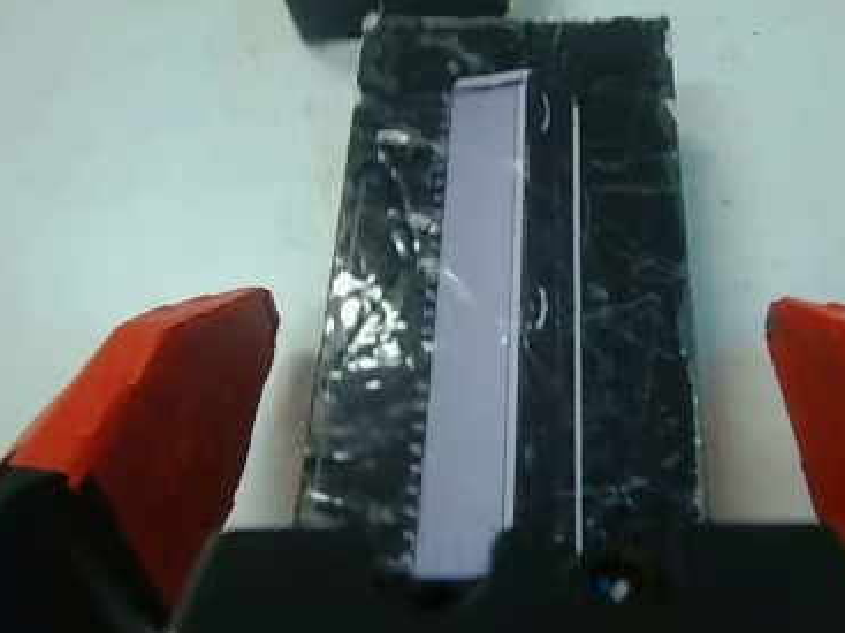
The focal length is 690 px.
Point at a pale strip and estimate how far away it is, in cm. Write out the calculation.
Location: (473, 304)
Edge pixels: (435, 322), (520, 329)
Size in pixels = √((520 − 435)² + (329 − 322)²) = 85 px
Real size ≈ 1.3 cm
Depth = focal length × real size / size in pixels = 690 × 1.3 / 85 = 10.6 cm
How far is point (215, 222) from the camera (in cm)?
14.0
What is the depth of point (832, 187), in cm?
13.9
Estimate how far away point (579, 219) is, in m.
0.109
